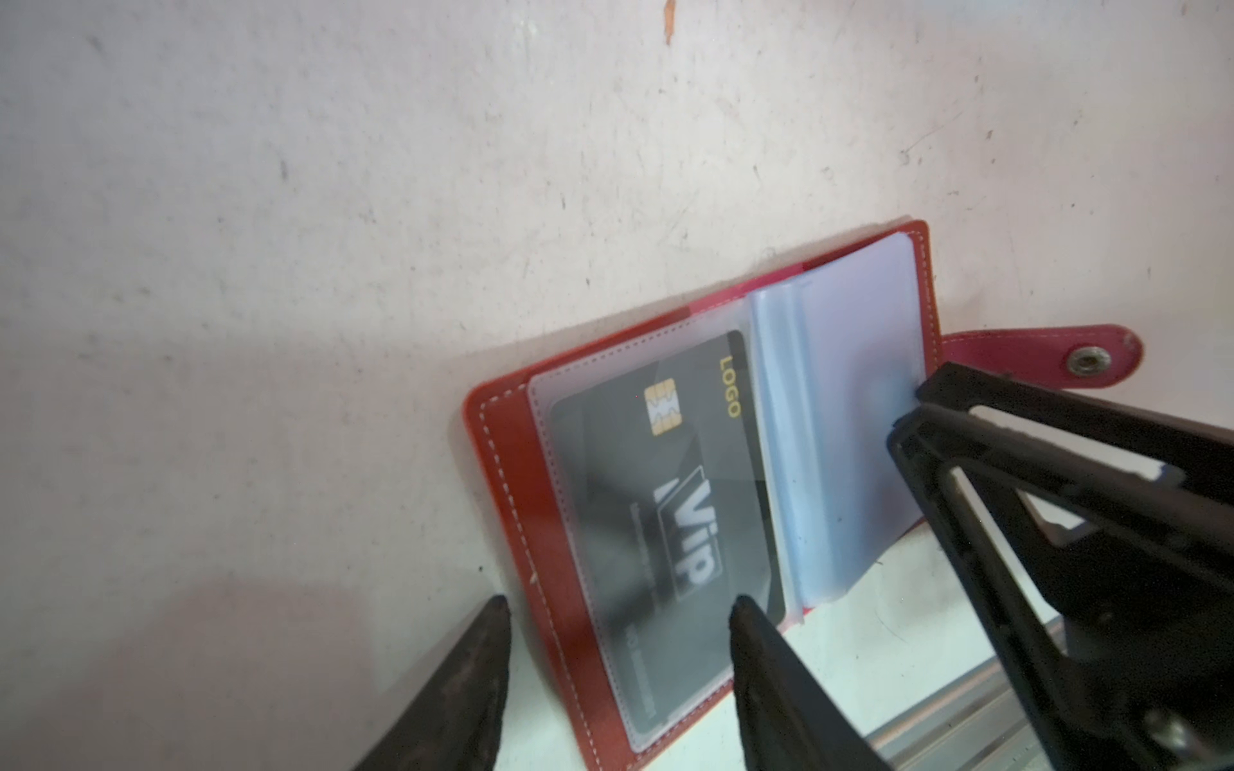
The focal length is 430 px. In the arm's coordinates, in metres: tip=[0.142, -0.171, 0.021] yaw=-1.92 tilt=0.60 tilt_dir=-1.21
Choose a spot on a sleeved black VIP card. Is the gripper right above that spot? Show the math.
Sleeved black VIP card: at (667, 500)
Spot straight below the gripper: (604, 611)
Gap right in the image ≈ 0.016 m
Gap up in the image ≈ 0.022 m
Image right, in the arm's axes = (cos(yaw), sin(yaw)) = (cos(-1.92), sin(-1.92)) = (-0.342, -0.940)
Image up, in the arm's axes = (-sin(yaw), cos(yaw)) = (0.940, -0.342)
Move = gap right · image right + gap up · image up = 0.016 · (-0.342, -0.940) + 0.022 · (0.940, -0.342) = (0.015, -0.023) m
Goal = tip + move = (0.142, -0.171) + (0.015, -0.023) = (0.157, -0.194) m
Length of the move = √(0.015² + (-0.023)²) = 0.027 m
Lined up (within 0.02 m)? 0.027 ≥ 0.02, so no
